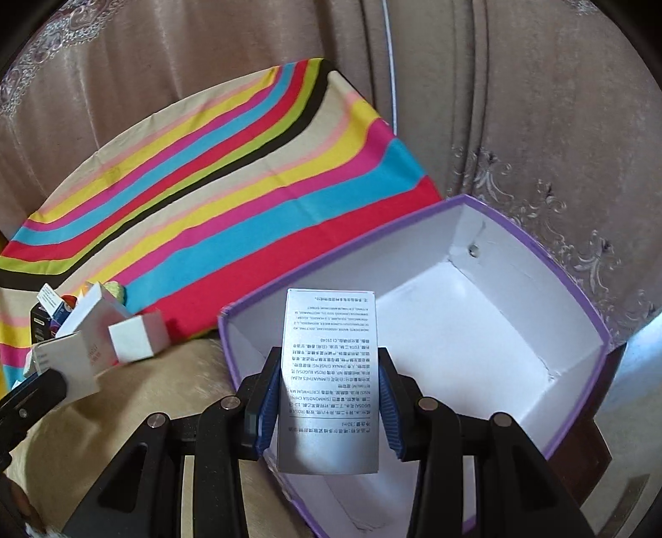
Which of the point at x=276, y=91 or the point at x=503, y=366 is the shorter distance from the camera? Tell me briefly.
That would be the point at x=503, y=366.
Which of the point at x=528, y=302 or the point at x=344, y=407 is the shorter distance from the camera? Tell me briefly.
That would be the point at x=344, y=407.
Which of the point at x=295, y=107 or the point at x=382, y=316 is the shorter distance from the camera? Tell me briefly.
That would be the point at x=382, y=316.
